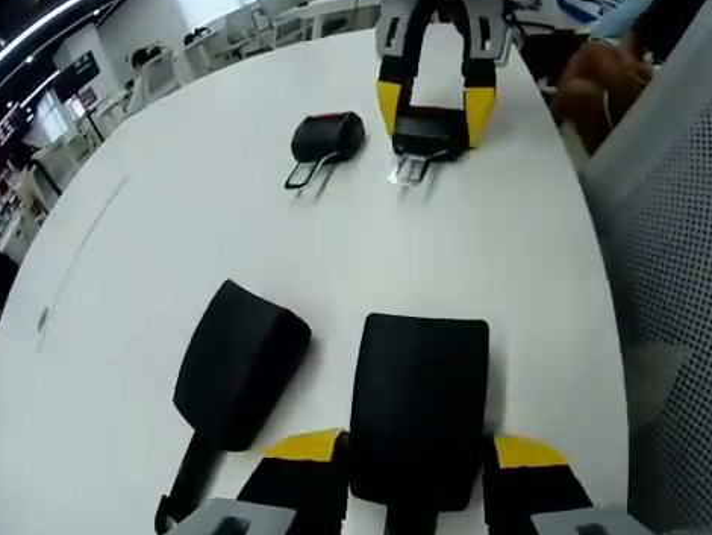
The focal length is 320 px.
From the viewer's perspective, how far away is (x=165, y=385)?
0.171 meters

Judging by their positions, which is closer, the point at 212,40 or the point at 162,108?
the point at 162,108

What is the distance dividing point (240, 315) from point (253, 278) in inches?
2.11

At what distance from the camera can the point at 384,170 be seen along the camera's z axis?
0.227 m

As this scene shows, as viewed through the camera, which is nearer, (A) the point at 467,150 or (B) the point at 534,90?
(A) the point at 467,150

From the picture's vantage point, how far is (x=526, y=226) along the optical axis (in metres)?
0.171

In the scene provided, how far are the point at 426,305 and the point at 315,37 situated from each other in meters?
2.077

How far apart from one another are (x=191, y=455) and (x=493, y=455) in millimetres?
151

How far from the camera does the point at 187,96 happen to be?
0.549 metres

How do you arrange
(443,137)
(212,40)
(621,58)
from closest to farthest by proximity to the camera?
1. (443,137)
2. (621,58)
3. (212,40)

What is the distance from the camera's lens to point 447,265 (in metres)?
0.170

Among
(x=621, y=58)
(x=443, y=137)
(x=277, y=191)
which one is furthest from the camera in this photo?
(x=621, y=58)

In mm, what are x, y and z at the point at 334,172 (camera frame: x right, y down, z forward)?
(-18, -73, 239)

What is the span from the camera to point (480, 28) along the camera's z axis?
0.562 feet

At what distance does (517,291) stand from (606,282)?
56mm

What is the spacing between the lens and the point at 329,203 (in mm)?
220

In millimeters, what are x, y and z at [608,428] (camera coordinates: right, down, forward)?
(112, 74, 99)

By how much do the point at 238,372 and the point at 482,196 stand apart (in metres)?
0.174

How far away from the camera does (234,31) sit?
282.5cm

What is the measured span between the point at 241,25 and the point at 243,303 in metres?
4.073

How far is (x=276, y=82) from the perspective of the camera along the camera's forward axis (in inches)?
16.31

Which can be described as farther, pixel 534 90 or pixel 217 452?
pixel 534 90

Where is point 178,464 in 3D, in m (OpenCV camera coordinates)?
(-0.109, 0.110, 0.141)
